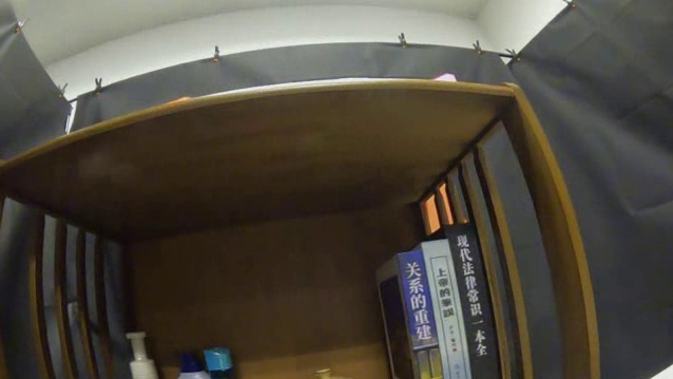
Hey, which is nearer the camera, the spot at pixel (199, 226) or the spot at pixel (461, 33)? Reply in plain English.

It's the spot at pixel (199, 226).

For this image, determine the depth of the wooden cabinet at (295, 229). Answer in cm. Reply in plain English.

I'd estimate 59 centimeters.

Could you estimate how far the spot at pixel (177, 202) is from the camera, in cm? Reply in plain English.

44 centimeters, roughly.

